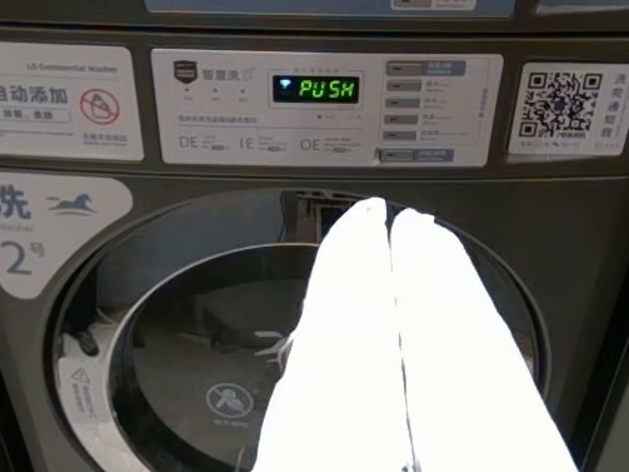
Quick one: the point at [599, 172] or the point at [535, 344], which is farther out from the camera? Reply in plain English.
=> That's the point at [535, 344].
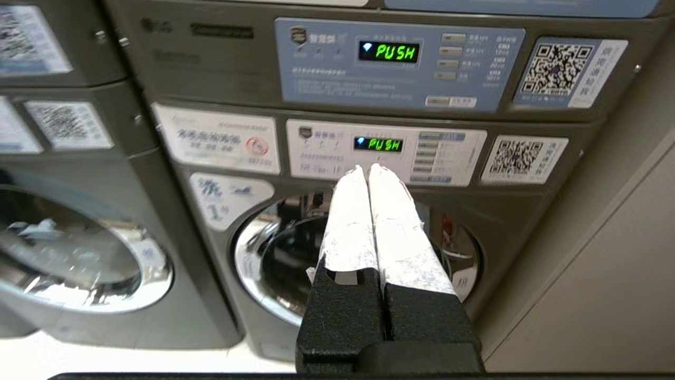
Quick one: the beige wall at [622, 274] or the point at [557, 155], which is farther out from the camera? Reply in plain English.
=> That's the beige wall at [622, 274].
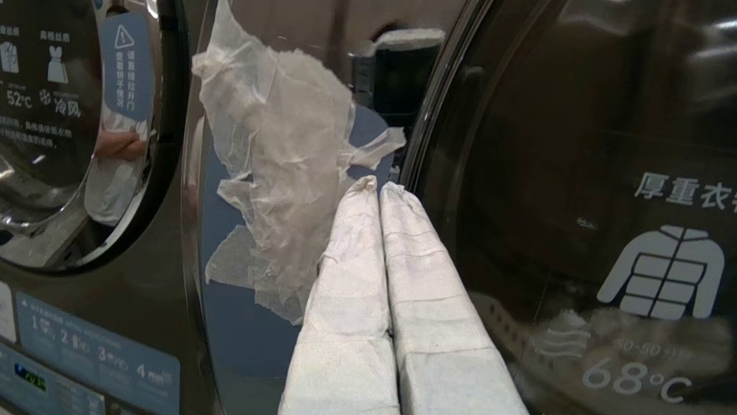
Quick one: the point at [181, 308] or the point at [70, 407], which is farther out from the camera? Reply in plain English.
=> That's the point at [70, 407].
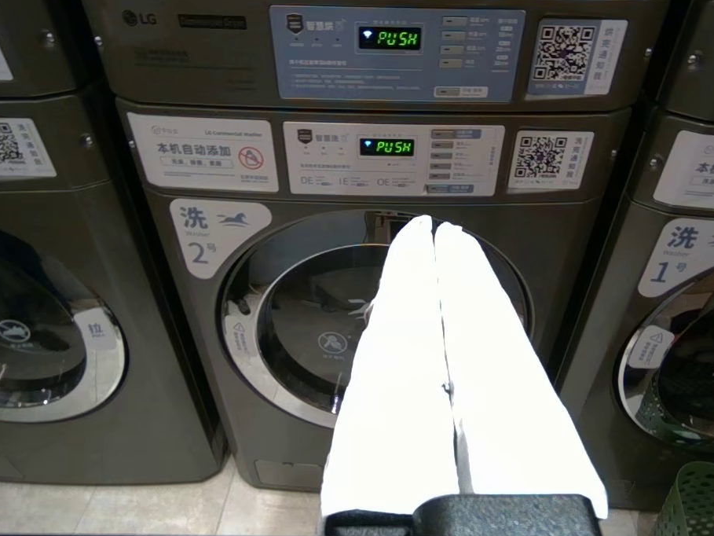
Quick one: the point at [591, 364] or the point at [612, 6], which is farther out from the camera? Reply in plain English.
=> That's the point at [591, 364].
